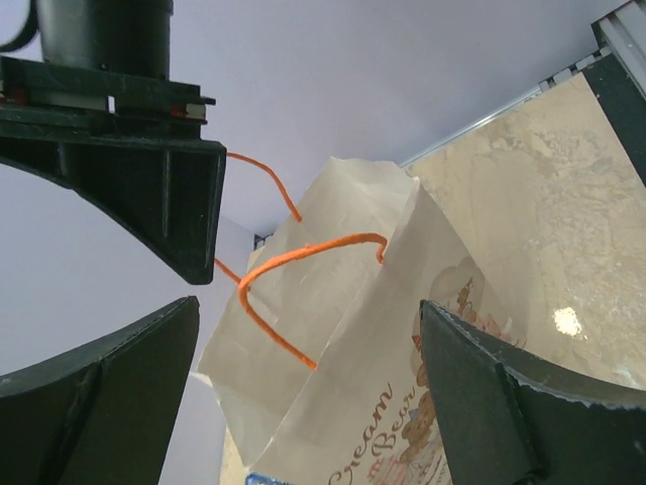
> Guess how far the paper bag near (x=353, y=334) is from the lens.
23.9 cm
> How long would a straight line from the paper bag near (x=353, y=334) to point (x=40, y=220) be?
61.2 cm
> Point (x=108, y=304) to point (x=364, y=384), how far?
55.4 cm
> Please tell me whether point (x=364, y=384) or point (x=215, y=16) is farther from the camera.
Point (x=215, y=16)
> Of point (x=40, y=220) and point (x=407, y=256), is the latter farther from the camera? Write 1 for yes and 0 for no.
0
